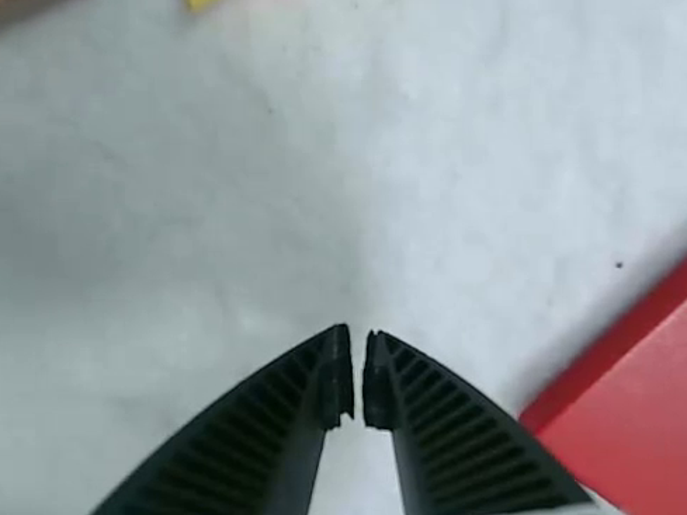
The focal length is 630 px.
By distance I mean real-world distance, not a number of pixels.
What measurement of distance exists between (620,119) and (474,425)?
58mm

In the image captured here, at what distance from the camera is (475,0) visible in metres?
0.10

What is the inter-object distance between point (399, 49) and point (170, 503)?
77 millimetres

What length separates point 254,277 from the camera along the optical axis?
12.3 cm

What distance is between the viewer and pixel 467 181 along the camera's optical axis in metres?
0.11

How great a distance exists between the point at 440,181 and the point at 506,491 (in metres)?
0.06

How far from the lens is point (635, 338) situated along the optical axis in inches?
4.48

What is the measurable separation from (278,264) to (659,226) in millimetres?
71

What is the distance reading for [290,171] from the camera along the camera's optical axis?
115 millimetres

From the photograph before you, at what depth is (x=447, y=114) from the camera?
0.356 ft

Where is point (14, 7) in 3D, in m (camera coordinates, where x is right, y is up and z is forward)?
(-0.054, 0.041, 0.109)

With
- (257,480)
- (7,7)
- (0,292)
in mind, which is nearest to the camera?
(257,480)

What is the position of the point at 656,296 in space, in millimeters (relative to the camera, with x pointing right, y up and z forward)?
(58, -7, 114)

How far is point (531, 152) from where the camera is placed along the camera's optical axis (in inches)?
4.31

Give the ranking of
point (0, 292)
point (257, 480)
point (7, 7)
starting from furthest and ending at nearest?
1. point (0, 292)
2. point (7, 7)
3. point (257, 480)

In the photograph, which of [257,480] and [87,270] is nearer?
[257,480]

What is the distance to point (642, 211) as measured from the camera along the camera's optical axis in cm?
11.1

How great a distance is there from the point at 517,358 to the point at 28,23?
106mm

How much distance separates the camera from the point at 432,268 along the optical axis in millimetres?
119

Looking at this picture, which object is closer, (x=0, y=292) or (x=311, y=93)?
(x=311, y=93)

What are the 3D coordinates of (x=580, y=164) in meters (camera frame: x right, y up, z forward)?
(0.042, 0.016, 0.109)

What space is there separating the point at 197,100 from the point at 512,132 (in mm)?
55

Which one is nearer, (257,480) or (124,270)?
(257,480)
